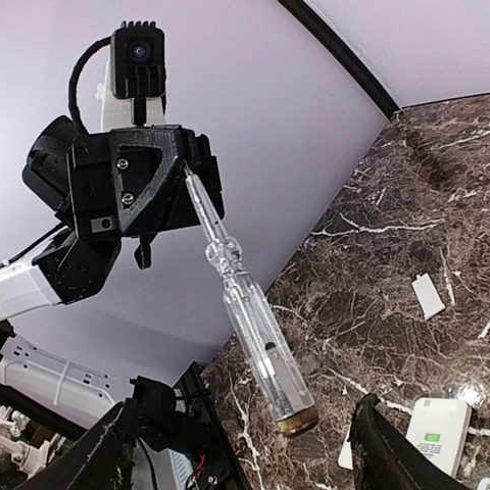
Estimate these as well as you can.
In the photo, the screwdriver at [291, 405] is found to the right of the gripper.
